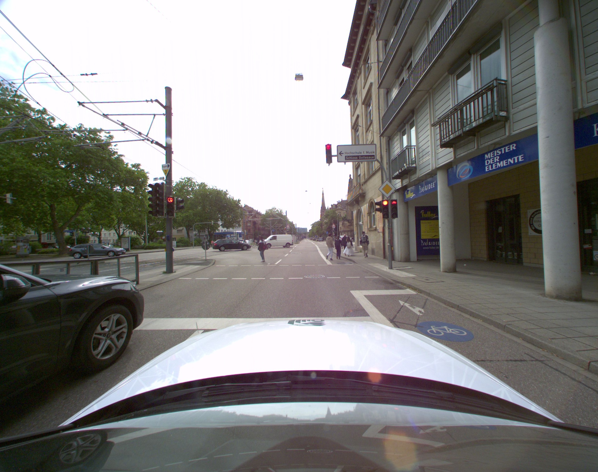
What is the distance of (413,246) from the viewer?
12.2m

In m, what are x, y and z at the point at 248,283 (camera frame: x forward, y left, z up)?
(7.20, 1.75, -1.56)

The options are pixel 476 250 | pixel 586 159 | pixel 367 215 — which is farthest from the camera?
pixel 367 215

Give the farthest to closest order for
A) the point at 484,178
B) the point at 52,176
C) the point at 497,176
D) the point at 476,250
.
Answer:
1. the point at 52,176
2. the point at 476,250
3. the point at 484,178
4. the point at 497,176

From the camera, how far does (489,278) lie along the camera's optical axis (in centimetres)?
679

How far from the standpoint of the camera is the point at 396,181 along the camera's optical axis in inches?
478

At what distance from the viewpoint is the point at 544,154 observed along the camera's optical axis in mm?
4792

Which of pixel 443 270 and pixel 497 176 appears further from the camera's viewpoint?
pixel 497 176

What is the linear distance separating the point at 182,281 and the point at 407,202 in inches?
443

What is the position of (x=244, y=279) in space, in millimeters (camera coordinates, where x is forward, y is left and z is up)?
(7859, 2073, -1562)

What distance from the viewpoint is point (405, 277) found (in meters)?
7.77

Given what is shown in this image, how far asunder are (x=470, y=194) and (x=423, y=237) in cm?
328

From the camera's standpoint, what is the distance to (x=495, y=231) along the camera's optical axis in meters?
10.9

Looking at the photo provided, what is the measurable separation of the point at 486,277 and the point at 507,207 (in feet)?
25.9

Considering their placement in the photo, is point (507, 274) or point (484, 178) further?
point (484, 178)

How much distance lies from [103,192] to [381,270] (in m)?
36.1

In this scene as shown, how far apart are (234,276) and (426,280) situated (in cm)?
665

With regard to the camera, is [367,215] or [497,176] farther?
[367,215]

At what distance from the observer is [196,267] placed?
1140 centimetres

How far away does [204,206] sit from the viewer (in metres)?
76.7

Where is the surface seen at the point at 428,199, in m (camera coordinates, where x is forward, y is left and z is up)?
(12.20, -6.85, 1.88)

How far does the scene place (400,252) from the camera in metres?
12.2

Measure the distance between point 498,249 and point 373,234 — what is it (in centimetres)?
662
